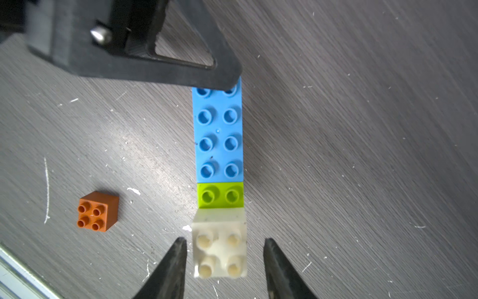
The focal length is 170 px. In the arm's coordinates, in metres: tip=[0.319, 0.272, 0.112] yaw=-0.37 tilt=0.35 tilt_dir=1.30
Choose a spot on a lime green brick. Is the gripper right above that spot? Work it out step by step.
Lime green brick: at (218, 195)
Where the gripper would land: (242, 247)
Offset right in the picture ~ -0.015 m
Offset up in the picture ~ 0.023 m
Picture right, in the arm's axes = (cos(yaw), sin(yaw)) = (cos(-0.37), sin(-0.37)) = (0.932, -0.362)
Picture up, in the arm's axes = (-sin(yaw), cos(yaw)) = (0.362, 0.932)
Move = offset right * picture right + offset up * picture up = -0.015 * (0.932, -0.362) + 0.023 * (0.362, 0.932) = (-0.006, 0.027) m
Goal = tip + move = (0.319, 0.272) + (-0.006, 0.027) = (0.313, 0.299) m
Length of the move = sqrt((-0.006)**2 + 0.027**2) = 0.028 m
Lined up (within 0.02 m)? 0.028 >= 0.02, so no
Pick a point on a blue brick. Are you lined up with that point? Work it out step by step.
Blue brick: at (216, 105)
Where the gripper would land: (242, 247)
Offset right in the picture ~ -0.016 m
Offset up in the picture ~ 0.075 m
Picture right, in the arm's axes = (cos(yaw), sin(yaw)) = (cos(-0.37), sin(-0.37)) = (0.932, -0.362)
Picture up, in the arm's axes = (-sin(yaw), cos(yaw)) = (0.362, 0.932)
Move = offset right * picture right + offset up * picture up = -0.016 * (0.932, -0.362) + 0.075 * (0.362, 0.932) = (0.012, 0.076) m
Goal = tip + move = (0.319, 0.272) + (0.012, 0.076) = (0.331, 0.348) m
Length of the move = sqrt(0.012**2 + 0.076**2) = 0.077 m
Lined up (within 0.02 m)? 0.077 >= 0.02, so no
